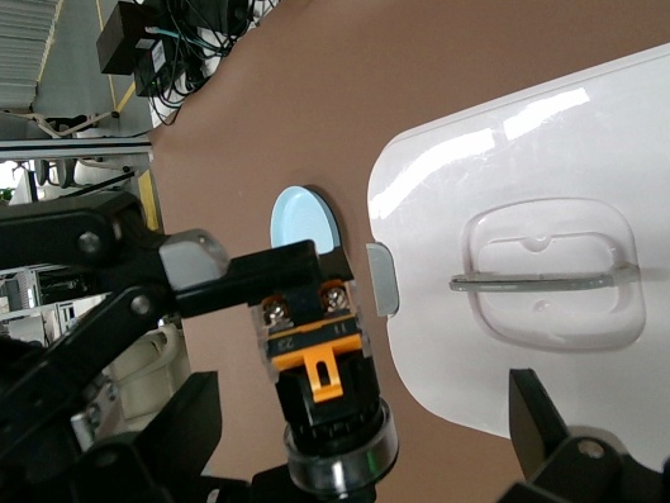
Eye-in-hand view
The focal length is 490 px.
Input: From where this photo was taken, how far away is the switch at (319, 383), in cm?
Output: 17.4 centimeters
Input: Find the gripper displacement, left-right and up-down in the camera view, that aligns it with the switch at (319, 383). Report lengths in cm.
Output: left: 1.7 centimeters / down: 0.6 centimeters
